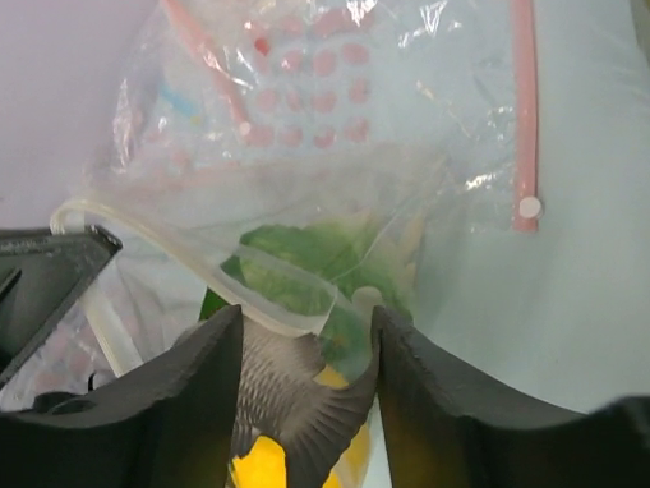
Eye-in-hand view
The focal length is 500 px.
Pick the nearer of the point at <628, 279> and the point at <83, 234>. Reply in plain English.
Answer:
Closer: the point at <83, 234>
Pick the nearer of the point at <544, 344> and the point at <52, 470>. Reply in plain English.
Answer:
Closer: the point at <52, 470>
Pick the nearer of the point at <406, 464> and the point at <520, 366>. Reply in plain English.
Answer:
Closer: the point at <406, 464>
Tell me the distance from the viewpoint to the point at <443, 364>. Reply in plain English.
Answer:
Approximately 98 mm.
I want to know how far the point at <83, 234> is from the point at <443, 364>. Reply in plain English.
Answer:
Roughly 154 mm in a straight line.
